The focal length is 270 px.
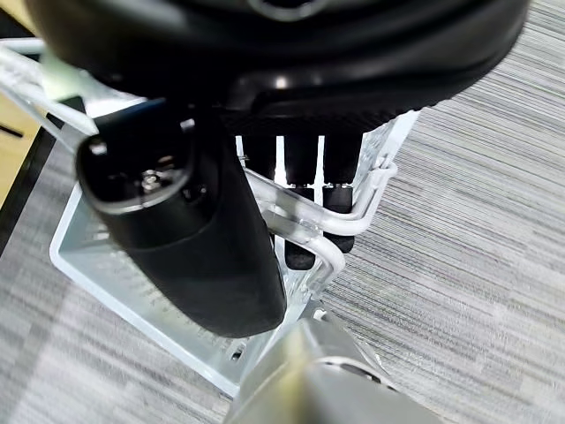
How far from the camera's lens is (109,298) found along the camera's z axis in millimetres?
281

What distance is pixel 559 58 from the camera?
24.40 inches

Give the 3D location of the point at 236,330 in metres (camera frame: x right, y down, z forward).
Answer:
(-0.014, 0.034, 0.082)

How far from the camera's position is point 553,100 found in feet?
2.000

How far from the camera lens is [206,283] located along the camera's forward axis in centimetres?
6.3

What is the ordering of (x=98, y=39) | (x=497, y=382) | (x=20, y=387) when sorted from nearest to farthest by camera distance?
(x=98, y=39), (x=497, y=382), (x=20, y=387)

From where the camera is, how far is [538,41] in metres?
0.630

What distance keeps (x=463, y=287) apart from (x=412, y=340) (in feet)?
0.520

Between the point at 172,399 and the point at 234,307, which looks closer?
the point at 234,307

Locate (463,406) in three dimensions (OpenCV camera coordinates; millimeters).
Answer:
(373, 385, 546)

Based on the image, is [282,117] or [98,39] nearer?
[98,39]

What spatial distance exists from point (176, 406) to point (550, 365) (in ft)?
2.629

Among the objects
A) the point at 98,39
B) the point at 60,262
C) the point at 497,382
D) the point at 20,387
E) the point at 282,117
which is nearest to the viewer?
the point at 98,39

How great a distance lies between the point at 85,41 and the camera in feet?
0.135

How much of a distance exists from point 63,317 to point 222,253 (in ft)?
2.693

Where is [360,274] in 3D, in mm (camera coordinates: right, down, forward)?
(177, 122, 597)

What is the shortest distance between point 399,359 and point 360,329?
0.098 metres

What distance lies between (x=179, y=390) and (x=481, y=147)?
2.880 ft

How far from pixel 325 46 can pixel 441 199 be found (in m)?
0.661

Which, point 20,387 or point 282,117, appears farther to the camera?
point 20,387

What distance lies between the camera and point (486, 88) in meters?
0.627

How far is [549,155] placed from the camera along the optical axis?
59.5 cm

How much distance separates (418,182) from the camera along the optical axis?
612 millimetres
